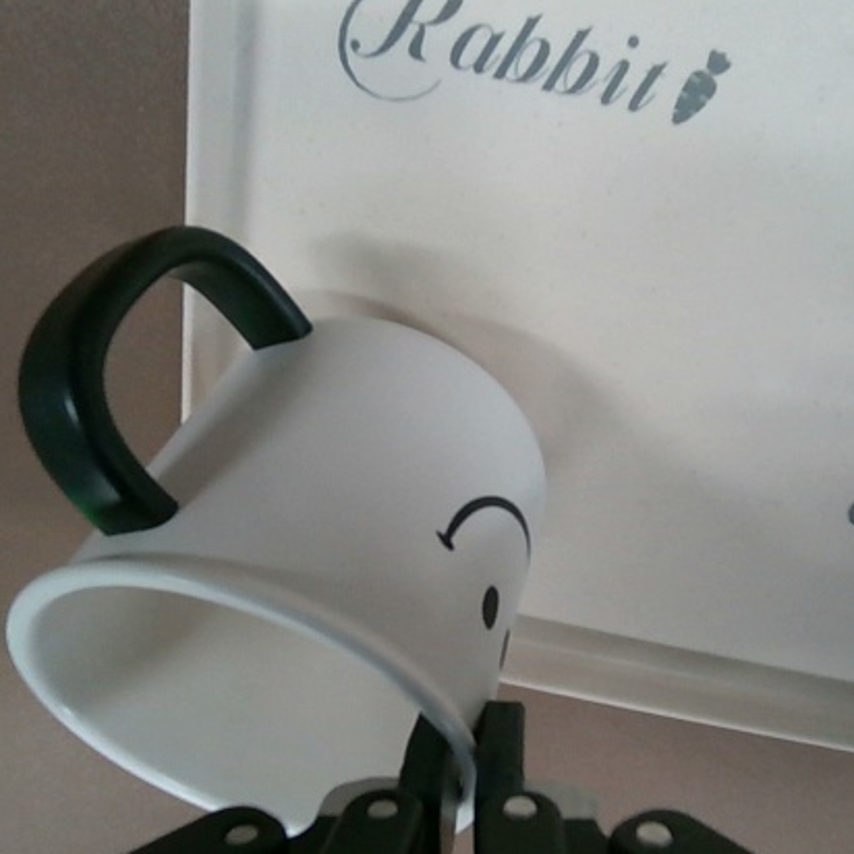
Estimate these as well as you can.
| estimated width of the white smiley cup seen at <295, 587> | 3.5in |
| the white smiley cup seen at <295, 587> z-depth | 4.7in |
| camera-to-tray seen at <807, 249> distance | 7.7in |
